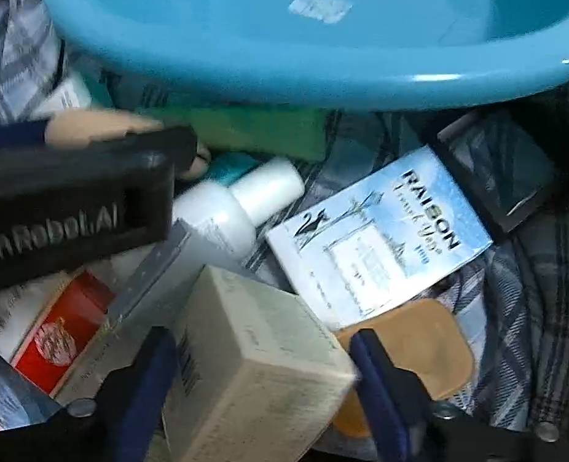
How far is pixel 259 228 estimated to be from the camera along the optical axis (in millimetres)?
167

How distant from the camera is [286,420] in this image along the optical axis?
97 mm

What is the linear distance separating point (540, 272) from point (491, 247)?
27 mm

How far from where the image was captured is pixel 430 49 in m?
0.104

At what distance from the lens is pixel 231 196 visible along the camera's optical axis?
0.522ft

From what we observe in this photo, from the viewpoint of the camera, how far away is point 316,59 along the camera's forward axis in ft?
0.346

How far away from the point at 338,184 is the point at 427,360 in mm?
93

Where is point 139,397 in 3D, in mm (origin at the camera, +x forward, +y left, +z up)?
(77, 33, -39)

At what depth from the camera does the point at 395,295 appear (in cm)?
14.7

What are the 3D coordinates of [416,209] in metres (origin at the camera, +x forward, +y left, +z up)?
(0.154, -0.056, 0.009)

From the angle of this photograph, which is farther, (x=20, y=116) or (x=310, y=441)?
(x=20, y=116)

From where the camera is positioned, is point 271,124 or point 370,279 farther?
point 271,124

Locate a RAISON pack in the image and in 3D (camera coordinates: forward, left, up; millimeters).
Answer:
[383, 233], at (153, -41, -1)

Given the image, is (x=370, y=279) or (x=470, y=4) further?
(x=470, y=4)

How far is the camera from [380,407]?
0.082 metres

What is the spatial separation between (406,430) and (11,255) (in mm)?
87

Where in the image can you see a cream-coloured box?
[254, 374]

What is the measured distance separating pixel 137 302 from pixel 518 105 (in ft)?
0.706

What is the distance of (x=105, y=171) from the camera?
72mm
